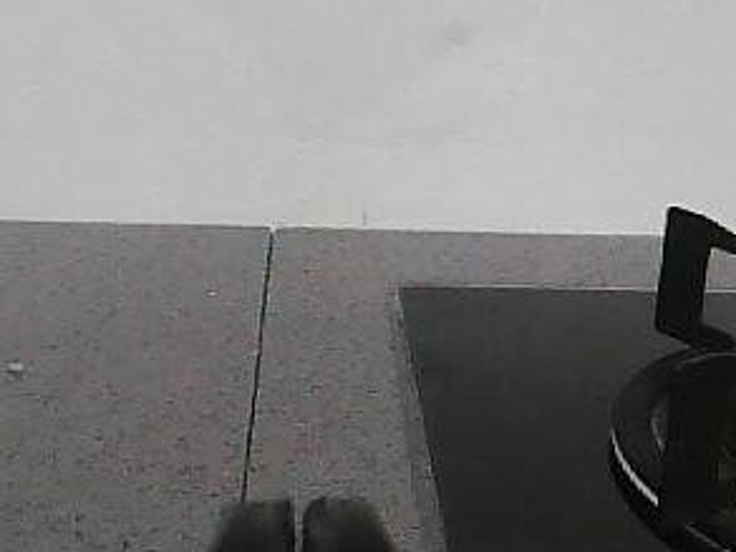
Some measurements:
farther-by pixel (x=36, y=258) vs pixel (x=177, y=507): 8.2 in
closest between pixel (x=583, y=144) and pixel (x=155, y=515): pixel (x=155, y=515)
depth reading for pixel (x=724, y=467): 15.3 in
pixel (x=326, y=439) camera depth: 16.5 in
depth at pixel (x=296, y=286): 21.9 in
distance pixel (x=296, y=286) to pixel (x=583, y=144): 6.7 in
